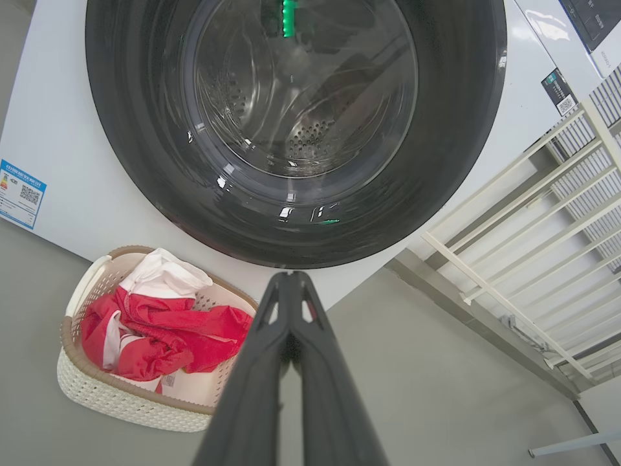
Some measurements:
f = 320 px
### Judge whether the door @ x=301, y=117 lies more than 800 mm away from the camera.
no

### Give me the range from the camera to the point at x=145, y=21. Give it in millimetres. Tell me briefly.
Measured from the camera, the point at x=145, y=21 is 364 mm away.

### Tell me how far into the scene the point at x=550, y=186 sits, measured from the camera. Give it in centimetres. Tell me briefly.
The point at x=550, y=186 appears at a camera distance of 158.0 cm.

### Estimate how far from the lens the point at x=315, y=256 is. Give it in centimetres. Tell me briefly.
The z-distance from the camera to the point at x=315, y=256 is 50.1 cm.

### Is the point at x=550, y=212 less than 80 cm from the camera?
no

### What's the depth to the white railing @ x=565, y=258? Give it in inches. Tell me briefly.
The white railing @ x=565, y=258 sits 69.8 in from the camera.

